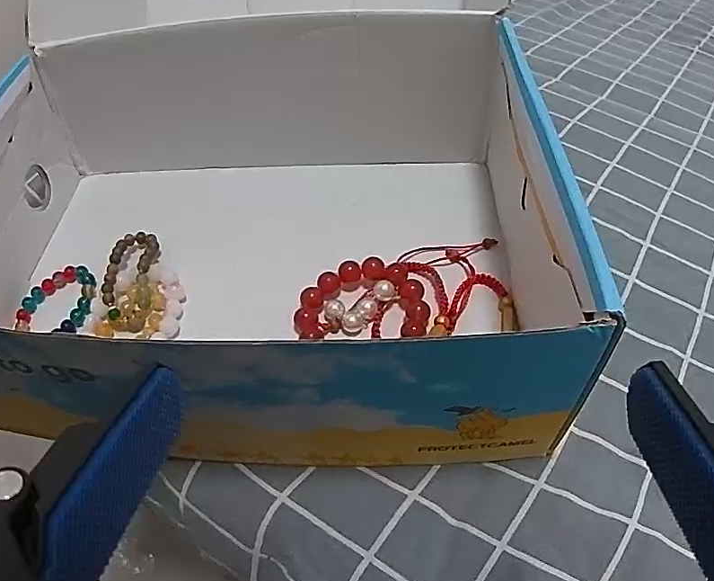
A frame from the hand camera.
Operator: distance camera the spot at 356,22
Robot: 313 millimeters
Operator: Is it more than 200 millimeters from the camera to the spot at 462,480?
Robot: yes
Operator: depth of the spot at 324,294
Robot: 319 millimeters
